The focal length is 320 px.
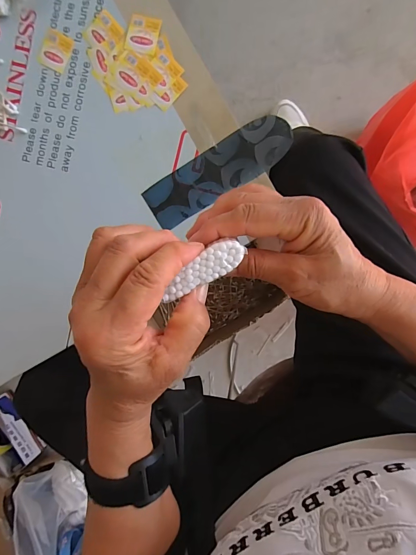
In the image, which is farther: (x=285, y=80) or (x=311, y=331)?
(x=285, y=80)

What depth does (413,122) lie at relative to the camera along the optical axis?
0.496 metres

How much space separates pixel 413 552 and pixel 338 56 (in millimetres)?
948

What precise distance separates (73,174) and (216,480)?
0.403 metres

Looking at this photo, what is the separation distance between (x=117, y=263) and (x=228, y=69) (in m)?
0.832

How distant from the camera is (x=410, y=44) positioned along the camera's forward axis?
2.540 feet

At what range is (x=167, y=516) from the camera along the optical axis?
0.818ft

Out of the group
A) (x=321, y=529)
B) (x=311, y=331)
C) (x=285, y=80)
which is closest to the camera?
(x=321, y=529)

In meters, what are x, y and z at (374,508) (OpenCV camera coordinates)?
(0.084, 0.117, 0.161)

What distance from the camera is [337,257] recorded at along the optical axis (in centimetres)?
20.0

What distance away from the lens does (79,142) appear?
0.416 meters

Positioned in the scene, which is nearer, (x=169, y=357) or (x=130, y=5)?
(x=169, y=357)

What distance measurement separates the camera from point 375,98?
2.648 ft

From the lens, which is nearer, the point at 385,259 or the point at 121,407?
the point at 121,407

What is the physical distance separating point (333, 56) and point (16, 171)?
0.777m

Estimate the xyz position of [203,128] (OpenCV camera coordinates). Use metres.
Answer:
(-0.005, -0.183, 0.392)

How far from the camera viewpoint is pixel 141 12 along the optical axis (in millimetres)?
391

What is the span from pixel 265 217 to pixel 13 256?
0.392 m

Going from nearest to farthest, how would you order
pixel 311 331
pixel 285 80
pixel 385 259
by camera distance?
pixel 385 259 < pixel 311 331 < pixel 285 80

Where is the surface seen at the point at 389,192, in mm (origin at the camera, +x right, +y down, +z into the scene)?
(338, -158, 591)

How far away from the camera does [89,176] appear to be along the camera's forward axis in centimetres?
41.4

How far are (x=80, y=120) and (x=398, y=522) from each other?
48.5 cm

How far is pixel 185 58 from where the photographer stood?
0.388 meters
